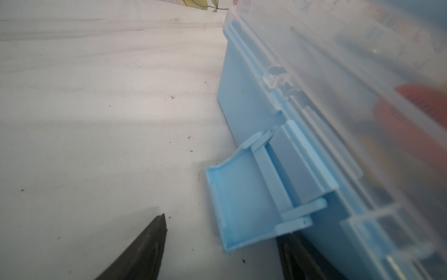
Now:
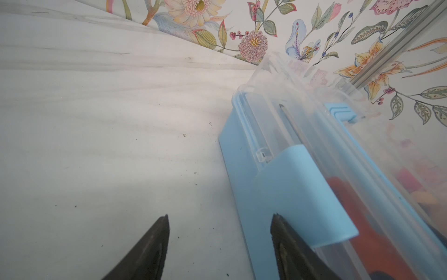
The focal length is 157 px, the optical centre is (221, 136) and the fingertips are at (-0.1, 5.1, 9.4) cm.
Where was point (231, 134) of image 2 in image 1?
[229, 76]
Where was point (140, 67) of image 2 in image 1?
[115, 31]
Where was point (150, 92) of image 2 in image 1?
[128, 55]
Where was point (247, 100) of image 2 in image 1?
[245, 20]
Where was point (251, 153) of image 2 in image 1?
[256, 82]
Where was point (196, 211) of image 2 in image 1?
[193, 182]
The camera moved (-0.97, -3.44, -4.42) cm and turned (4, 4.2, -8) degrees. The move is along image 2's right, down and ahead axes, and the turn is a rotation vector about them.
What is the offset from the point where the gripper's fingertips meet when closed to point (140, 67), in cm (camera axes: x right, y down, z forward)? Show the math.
Match in image 1: (115, 31)
Lens distortion: small
Without the rotation = (115, 31) rotated by (-4, -4.2, 8) degrees = (118, 27)
Shift in y = 27 - 67 = -40 px
Pixels from centre = 27 - 136 = -109 px
Depth = (focal length × move down - pixels from centre × move ahead) / shift = (157 × (-3.44) - (-109) × (-4.42)) / (-40) = (-540.08 - 481.78) / (-40) = -1021.86 / (-40) = 25.5 cm
Right of the camera ≈ -13.1 cm
Down from the camera ≈ -10.4 cm
From the fingertips = (right, down, depth) - fingertips = (-13.1, -10.4, 25.5) - (-0.1, 5.1, 9.4) = (-13.0, -15.5, 16.1) cm
Between the fingers? no
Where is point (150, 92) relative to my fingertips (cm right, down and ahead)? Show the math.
Match in image 1: (128, 55)
Lens distortion: small
Without the rotation = (128, 55) rotated by (-4, -4.2, 8) degrees = (127, 52)
Shift in y = 52 - 92 = -40 px
Pixels from centre = 52 - 136 = -84 px
Depth = (focal length × move down - pixels from centre × move ahead) / shift = (157 × (-3.44) - (-84) × (-4.42)) / (-40) = (-540.08 - 371.28) / (-40) = -911.36 / (-40) = 22.8 cm
Right of the camera ≈ -10.2 cm
Down from the camera ≈ -5.9 cm
From the fingertips = (right, down, depth) - fingertips = (-10.2, -5.9, 22.8) - (-0.1, 5.1, 9.4) = (-10.1, -11.0, 13.4) cm
Between the fingers? no
